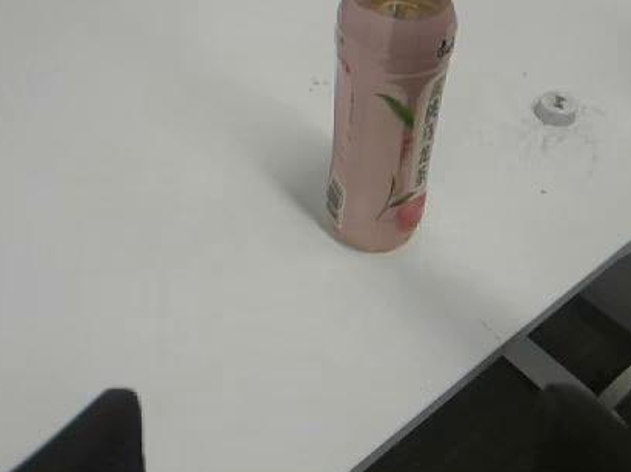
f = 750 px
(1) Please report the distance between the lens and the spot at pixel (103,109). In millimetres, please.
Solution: roughly 489 mm
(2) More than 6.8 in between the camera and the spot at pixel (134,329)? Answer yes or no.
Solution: yes
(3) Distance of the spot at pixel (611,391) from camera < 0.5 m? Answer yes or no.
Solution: no
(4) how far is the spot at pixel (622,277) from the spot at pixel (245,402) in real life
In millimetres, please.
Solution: roughly 859 mm
